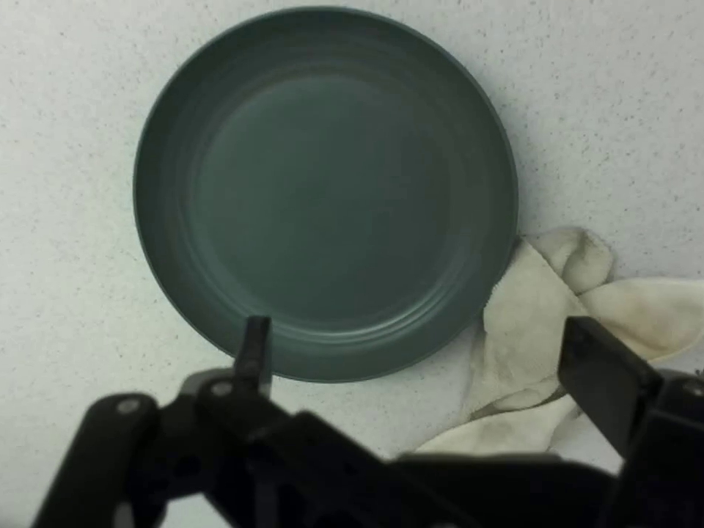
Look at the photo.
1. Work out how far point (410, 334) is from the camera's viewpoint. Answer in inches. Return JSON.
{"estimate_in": 15.6}
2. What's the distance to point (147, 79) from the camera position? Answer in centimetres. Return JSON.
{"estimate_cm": 35.9}
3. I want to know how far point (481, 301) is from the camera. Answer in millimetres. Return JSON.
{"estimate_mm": 377}
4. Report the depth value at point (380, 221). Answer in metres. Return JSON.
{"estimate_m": 0.379}
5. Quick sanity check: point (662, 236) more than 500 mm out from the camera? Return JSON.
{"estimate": false}
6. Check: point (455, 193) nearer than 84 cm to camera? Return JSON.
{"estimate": true}
